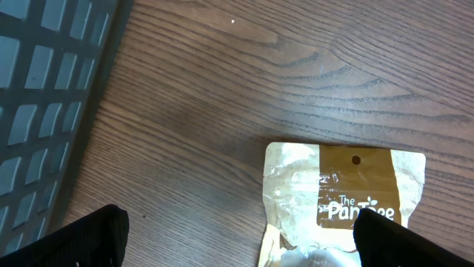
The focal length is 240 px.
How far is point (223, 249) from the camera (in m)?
0.250
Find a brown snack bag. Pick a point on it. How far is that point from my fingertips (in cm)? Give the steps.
Where the fingertips would meet: at (235, 219), depth: about 9.5 cm
Brown snack bag: at (326, 181), depth: about 18.8 cm
Ahead = object depth - fingertip depth = 18.8 - 9.5 = 9.3 cm
Right of the fingertips: about 7.1 cm
Down from the fingertips: about 0.3 cm
Straight-line distance = sqrt(ahead^2 + right^2 + down^2) = sqrt(9.3^2 + 7.1^2 + 0.3^2) = 11.7 cm
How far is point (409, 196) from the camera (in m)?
0.205
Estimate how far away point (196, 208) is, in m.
0.247
